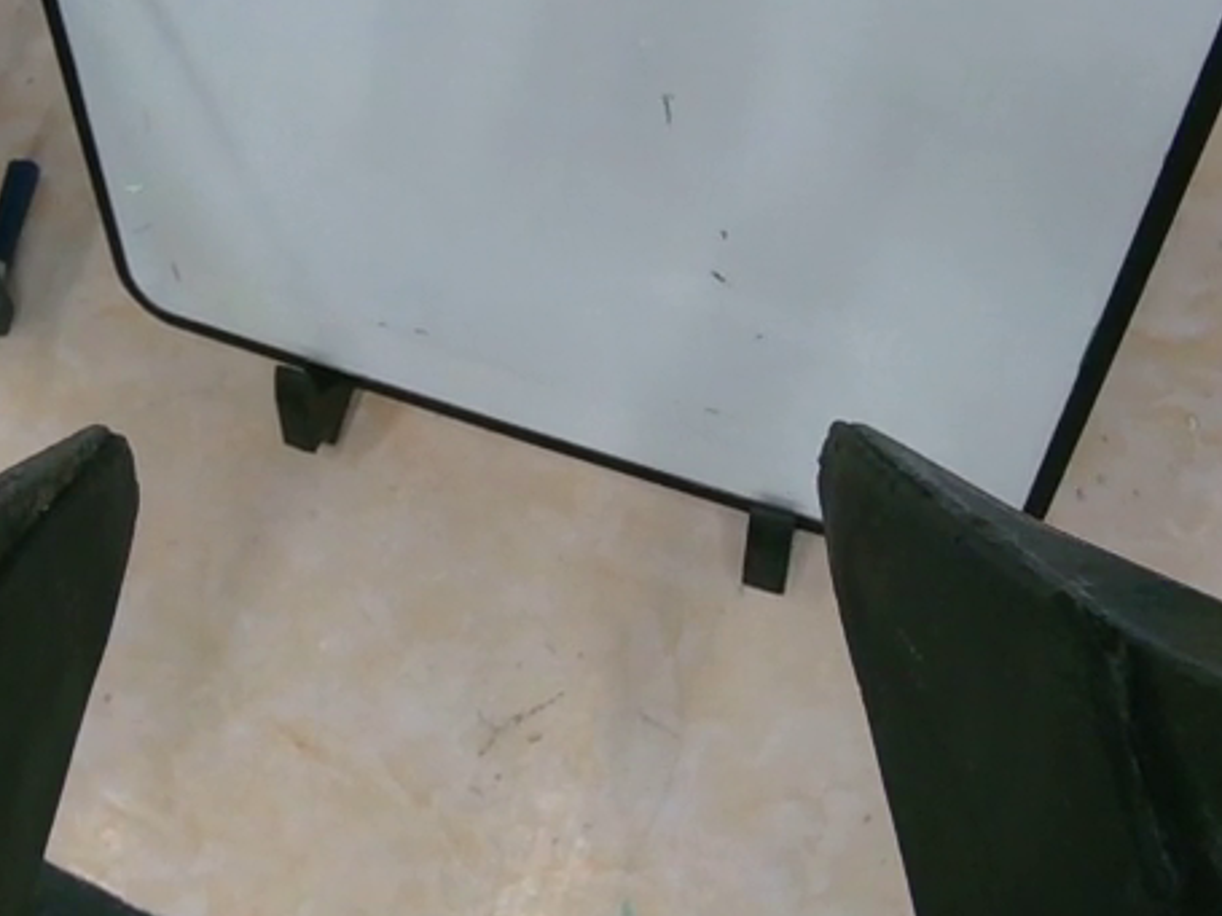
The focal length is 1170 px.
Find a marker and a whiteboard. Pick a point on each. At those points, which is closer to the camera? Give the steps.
Marker: at (20, 178), depth ≈ 46.0 cm
Whiteboard: at (653, 52), depth ≈ 26.3 cm
Comparison: 26.3 < 46.0
Closer: whiteboard
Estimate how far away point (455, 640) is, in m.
0.372
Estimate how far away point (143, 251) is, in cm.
39.0
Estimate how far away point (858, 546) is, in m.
0.132
